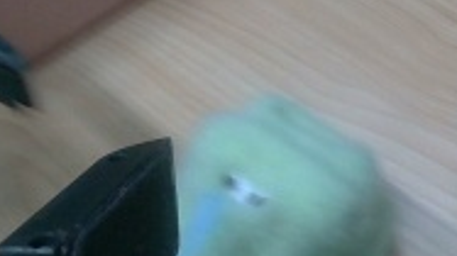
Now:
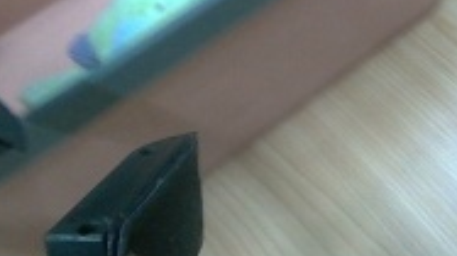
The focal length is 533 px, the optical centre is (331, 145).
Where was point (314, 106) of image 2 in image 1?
out of view
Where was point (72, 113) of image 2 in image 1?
out of view
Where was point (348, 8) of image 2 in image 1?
out of view
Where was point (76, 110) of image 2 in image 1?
out of view
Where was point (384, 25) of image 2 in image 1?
out of view
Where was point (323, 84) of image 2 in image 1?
out of view
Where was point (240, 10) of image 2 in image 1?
out of view
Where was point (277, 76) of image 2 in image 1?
out of view
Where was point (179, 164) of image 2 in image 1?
on the gripper
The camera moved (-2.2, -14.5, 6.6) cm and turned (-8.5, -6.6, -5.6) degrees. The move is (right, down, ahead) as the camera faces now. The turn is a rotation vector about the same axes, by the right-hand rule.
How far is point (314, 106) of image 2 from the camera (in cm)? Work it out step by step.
In image 1: out of view, so can't triangulate
Depth ≈ 25.3 cm
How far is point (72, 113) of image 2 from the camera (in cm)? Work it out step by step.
In image 1: out of view, so can't triangulate
Depth ≈ 16.8 cm
